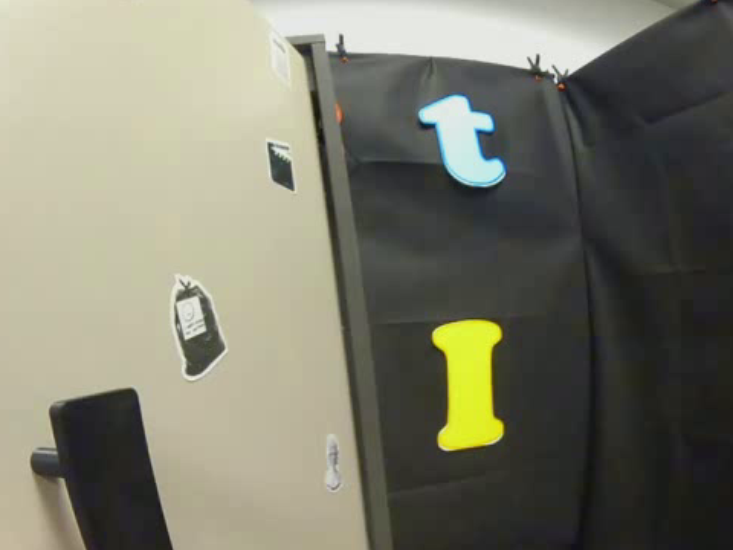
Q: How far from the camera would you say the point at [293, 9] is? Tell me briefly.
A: Somewhere near 1102 millimetres.
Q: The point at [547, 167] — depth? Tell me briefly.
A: It's 1126 millimetres away.
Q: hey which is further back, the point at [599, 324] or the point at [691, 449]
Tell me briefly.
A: The point at [599, 324] sits farther back.
